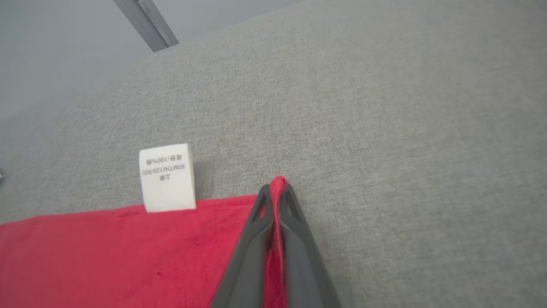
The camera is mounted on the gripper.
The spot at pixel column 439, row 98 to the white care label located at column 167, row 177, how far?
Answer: approx. 147 mm
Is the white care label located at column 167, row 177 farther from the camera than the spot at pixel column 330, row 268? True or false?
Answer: true
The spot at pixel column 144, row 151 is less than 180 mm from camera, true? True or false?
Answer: true
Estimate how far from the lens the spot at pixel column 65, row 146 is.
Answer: approx. 173 mm
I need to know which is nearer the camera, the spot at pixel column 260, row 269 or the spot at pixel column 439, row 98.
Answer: the spot at pixel column 260, row 269
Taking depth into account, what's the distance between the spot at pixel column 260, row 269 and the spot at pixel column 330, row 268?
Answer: approx. 34 mm
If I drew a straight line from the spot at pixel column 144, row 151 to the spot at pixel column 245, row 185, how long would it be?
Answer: approx. 53 mm
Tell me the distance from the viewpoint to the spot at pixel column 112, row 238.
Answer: approx. 105 mm
